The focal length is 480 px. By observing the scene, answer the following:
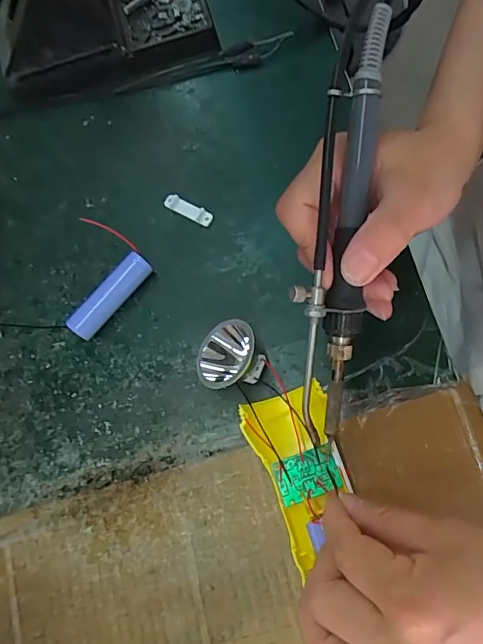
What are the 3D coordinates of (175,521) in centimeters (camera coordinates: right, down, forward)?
(-3.8, 12.0, 28.3)

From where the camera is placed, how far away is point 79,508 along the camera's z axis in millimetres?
292

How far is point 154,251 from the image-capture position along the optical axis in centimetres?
34.3

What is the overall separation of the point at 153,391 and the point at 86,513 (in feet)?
0.270

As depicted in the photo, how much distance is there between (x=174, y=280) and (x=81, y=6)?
7.22 inches

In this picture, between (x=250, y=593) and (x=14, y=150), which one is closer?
(x=250, y=593)

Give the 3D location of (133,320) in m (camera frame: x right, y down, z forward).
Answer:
(-0.070, 0.001, 0.332)

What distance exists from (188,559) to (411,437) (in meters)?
0.151

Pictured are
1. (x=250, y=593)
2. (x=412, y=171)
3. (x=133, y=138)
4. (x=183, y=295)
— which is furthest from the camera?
(x=133, y=138)

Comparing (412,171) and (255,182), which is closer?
(412,171)

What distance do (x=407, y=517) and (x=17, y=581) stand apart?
8.96 inches

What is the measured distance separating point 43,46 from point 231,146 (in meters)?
0.139

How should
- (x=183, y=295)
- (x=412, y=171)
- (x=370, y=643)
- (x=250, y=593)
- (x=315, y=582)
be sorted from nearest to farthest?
(x=370, y=643) → (x=315, y=582) → (x=412, y=171) → (x=250, y=593) → (x=183, y=295)

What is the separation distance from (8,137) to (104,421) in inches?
8.49

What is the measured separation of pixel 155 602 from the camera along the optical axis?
0.884 feet

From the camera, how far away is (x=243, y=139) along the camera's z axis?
362mm

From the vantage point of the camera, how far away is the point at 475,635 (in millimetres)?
160

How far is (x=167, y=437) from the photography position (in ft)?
1.000

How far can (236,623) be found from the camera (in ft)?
0.853

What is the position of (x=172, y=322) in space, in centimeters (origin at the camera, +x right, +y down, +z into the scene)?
(-4.4, 0.2, 32.8)

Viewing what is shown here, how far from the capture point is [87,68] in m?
0.374

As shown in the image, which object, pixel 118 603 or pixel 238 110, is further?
pixel 238 110

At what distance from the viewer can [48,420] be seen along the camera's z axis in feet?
1.043
